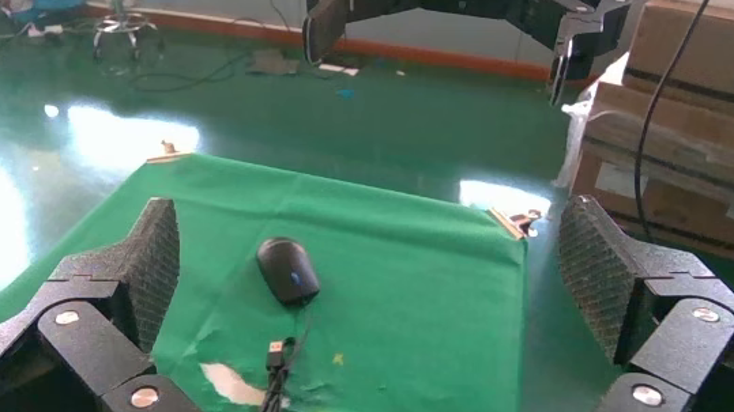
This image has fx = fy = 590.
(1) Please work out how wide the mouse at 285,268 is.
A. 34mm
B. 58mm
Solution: B
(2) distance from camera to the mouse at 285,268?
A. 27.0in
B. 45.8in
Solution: A
